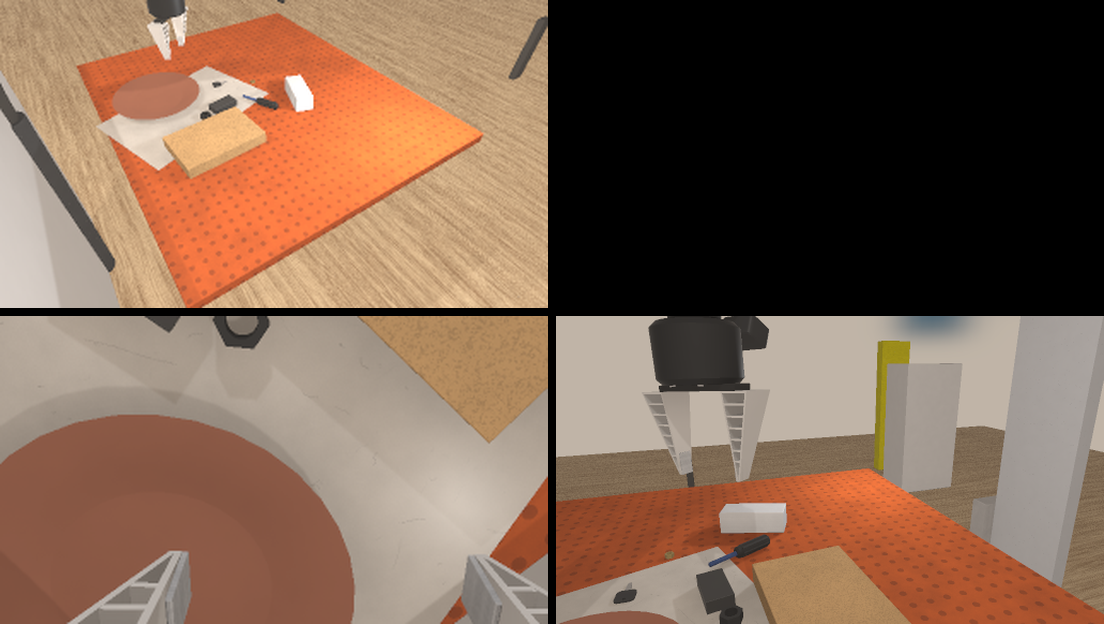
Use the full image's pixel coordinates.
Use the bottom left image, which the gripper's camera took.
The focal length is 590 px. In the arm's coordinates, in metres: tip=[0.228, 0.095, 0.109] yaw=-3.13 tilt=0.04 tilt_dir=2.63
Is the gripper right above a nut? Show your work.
Nut: pixel (242, 338)
Going straight down, the gripper lands at: (294, 383)
Offset right in the picture ≈ -0.028 m
Offset up in the picture ≈ 0.026 m
Picture right, in the arm's axes = (cos(yaw), sin(yaw)) = (cos(-3.13), sin(-3.13)) = (-1.000, -0.012)
Picture up, in the arm's axes = (-sin(yaw), cos(yaw)) = (0.012, -1.000)
Move = offset right * picture right + offset up * picture up = -0.028 * (-1.000, -0.012) + 0.026 * (0.012, -1.000) = (0.028, -0.026) m
Target = tip + move = (0.228, 0.095) + (0.028, -0.026) = (0.256, 0.069) m
Length of the move = sqrt(0.028^2 + (-0.026)^2) = 0.038 m
Lined up (within 0.02 m)? 0.038 >= 0.02, so no
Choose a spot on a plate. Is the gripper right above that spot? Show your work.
Plate: pixel (139, 511)
Going straight down, the gripper lands at: (294, 383)
Offset right in the picture ≈ -0.093 m
Offset up in the picture ≈ -0.077 m
Picture right, in the arm's axes = (cos(yaw), sin(yaw)) = (cos(-3.13), sin(-3.13)) = (-1.000, -0.012)
Picture up, in the arm's axes = (-sin(yaw), cos(yaw)) = (0.012, -1.000)
Move = offset right * picture right + offset up * picture up = -0.093 * (-1.000, -0.012) + (-0.077) * (0.012, -1.000) = (0.092, 0.078) m
Target = tip + move = (0.228, 0.095) + (0.092, 0.078) = (0.320, 0.173) m
Length of the move = sqrt(0.092^2 + 0.078^2) = 0.121 m
Lined up (within 0.02 m)? 0.121 >= 0.02, so no
